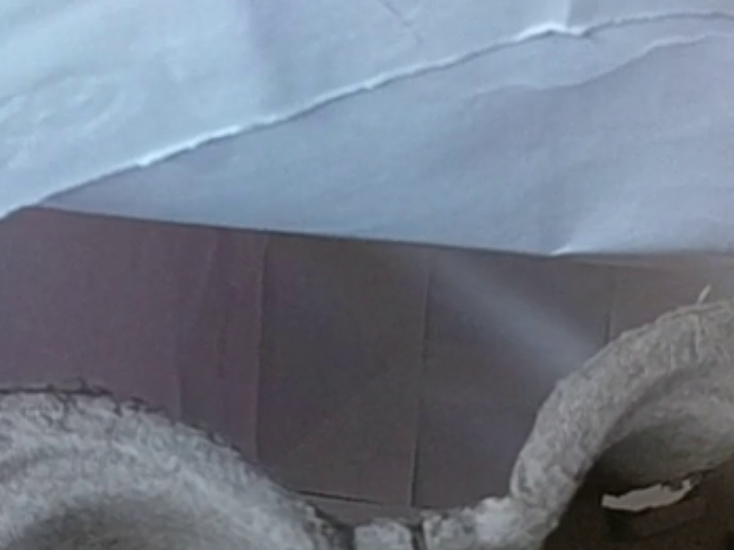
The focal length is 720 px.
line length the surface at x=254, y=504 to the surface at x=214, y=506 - 0.5 cm
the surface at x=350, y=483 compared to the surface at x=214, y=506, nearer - the surface at x=214, y=506
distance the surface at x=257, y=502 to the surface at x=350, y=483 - 22.1 cm
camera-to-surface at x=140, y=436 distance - 7.8 cm
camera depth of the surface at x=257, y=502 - 7.6 cm
